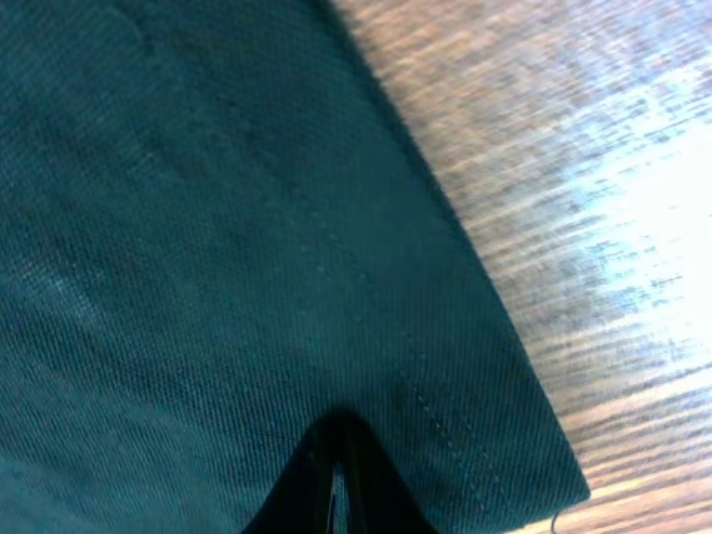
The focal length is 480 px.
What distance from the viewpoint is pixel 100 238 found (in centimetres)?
7.4

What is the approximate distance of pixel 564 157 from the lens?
6.9 centimetres

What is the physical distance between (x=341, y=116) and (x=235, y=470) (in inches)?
2.92

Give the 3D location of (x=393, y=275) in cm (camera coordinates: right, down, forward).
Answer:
(0.6, 0.1, 7.8)

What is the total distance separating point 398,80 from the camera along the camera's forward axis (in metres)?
0.064

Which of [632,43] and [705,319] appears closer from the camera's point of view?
[632,43]

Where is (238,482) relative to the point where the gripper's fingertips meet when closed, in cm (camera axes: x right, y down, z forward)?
(-2.3, 1.1, 0.5)

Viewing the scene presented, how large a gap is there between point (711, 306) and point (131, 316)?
98mm

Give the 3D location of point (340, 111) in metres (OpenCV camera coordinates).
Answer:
(-0.002, -0.021, 0.065)

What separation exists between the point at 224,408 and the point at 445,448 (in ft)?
0.143

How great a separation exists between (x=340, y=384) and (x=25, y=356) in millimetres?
57

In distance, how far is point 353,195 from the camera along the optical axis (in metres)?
0.071

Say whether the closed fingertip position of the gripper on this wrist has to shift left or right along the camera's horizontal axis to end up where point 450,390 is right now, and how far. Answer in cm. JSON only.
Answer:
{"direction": "right", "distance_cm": 1.9}

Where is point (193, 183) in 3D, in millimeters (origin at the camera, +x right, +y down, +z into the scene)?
(-24, -12, 70)

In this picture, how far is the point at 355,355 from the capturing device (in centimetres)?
8.5

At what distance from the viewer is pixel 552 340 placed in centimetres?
8.4

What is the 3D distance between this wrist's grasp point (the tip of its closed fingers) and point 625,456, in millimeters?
57

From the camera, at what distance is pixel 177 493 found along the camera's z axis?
102 millimetres

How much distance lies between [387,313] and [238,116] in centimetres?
3.9

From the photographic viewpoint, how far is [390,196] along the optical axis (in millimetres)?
71

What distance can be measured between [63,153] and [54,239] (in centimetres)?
1.5

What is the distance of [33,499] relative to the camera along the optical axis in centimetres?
10.4

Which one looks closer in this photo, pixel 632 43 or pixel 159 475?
pixel 632 43
